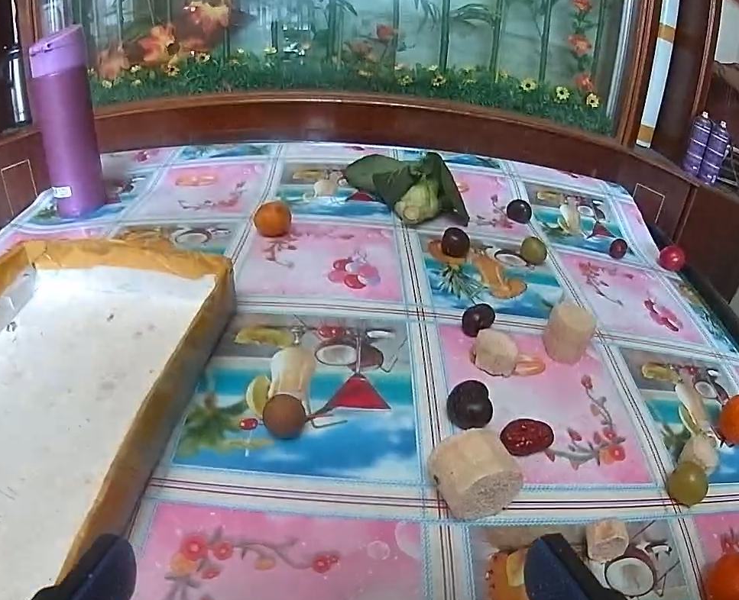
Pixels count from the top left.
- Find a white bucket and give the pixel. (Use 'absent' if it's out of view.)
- absent
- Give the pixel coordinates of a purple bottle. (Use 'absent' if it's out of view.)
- (67, 120)
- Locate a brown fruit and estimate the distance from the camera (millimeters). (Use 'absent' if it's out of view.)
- (283, 416), 217 millimeters
